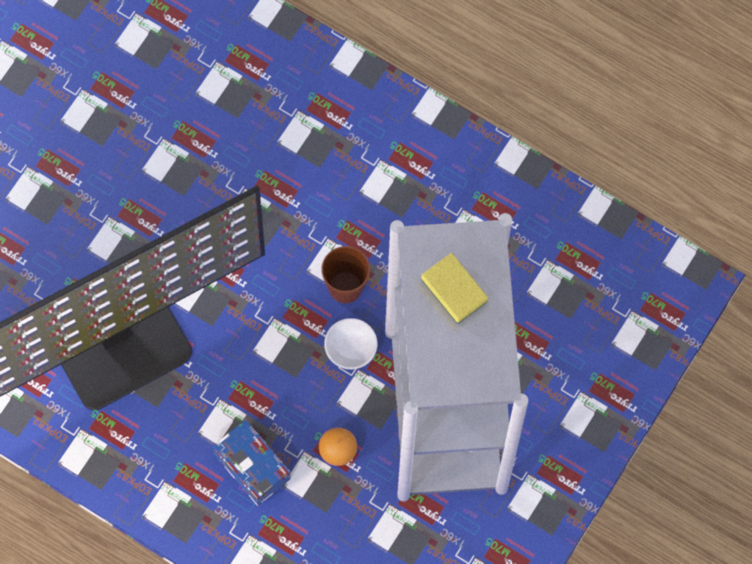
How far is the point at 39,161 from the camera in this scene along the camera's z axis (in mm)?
5526

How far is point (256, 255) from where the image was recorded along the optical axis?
5352mm

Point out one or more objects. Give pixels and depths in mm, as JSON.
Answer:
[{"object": "bowl", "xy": [350, 344], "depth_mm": 5426}, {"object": "box", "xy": [251, 462], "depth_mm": 5300}]

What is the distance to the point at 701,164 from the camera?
646.4cm

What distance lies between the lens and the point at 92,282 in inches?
196.67

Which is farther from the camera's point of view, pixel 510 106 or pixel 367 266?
pixel 510 106

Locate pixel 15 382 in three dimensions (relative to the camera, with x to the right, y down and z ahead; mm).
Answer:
(-631, 176, 5263)

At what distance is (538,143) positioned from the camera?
254.88 inches

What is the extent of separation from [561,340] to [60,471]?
0.93 metres

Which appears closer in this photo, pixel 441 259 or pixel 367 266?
pixel 441 259

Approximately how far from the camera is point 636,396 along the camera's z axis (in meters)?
5.41

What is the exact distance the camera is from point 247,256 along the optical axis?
209.75 inches

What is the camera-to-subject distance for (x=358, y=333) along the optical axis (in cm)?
543.0

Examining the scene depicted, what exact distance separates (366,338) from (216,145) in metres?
0.47

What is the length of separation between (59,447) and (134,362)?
20.3cm

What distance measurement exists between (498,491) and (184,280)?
674mm

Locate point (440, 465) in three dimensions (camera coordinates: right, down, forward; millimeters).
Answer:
(114, 328, 5350)

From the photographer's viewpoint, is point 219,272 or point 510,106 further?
point 510,106
